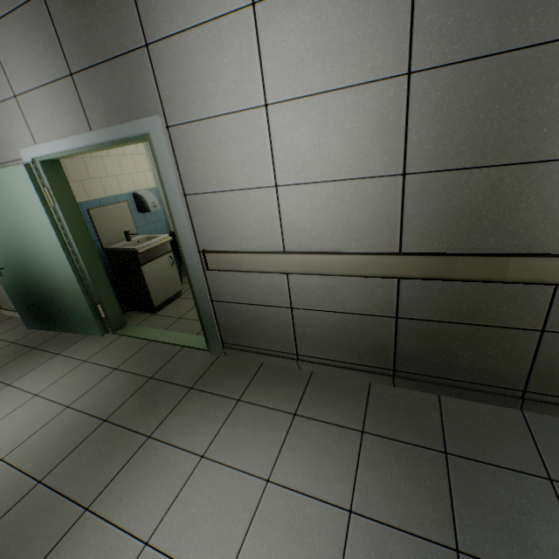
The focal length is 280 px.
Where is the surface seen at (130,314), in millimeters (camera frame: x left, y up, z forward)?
(2148, -510, 4031)

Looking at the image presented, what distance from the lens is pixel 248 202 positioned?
2.08 metres

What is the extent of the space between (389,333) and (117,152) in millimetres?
4170

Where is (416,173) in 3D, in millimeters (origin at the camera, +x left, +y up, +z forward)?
(-782, 607, 1600)

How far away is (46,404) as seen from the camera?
2580mm

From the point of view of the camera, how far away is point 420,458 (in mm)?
1729

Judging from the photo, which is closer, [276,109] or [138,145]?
[276,109]

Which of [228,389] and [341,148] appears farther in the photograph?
[228,389]

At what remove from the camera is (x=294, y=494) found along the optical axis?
1638mm

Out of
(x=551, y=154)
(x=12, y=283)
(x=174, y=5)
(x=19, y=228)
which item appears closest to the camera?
(x=551, y=154)

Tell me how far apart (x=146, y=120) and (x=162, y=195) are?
2.67 m

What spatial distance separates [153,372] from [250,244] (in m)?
1.69

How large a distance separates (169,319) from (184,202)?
2.02 m

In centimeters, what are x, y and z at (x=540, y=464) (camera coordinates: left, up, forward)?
(-151, -107, 162)

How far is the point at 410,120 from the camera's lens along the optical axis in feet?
4.95

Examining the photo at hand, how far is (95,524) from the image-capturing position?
1630mm

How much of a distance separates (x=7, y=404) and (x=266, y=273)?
279cm

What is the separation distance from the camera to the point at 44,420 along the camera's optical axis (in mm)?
2408

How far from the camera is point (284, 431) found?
2.02 metres

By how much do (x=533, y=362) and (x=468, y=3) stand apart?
2004mm

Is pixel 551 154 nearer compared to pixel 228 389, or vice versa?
pixel 551 154

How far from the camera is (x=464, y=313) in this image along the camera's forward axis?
183cm

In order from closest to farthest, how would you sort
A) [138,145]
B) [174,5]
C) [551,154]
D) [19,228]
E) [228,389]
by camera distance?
[551,154]
[174,5]
[228,389]
[19,228]
[138,145]
